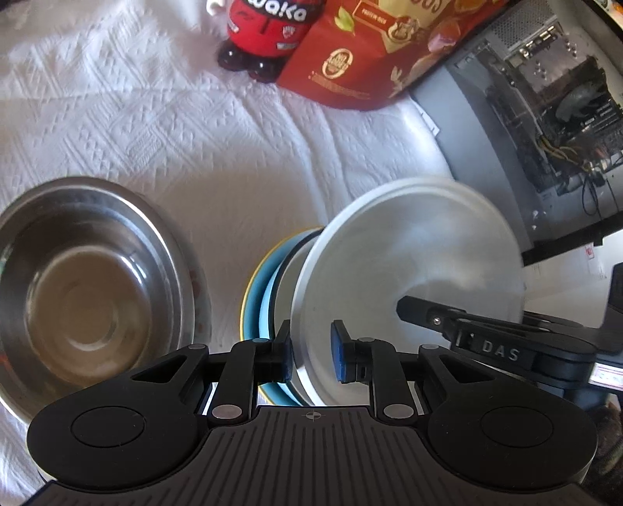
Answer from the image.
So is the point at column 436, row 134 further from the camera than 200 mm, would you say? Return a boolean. true
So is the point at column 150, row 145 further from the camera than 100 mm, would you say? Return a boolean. true
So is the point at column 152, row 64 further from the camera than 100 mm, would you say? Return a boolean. true
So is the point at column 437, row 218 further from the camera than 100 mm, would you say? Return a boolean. true
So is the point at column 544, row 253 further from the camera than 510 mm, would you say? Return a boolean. false
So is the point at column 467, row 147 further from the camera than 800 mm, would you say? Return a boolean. false
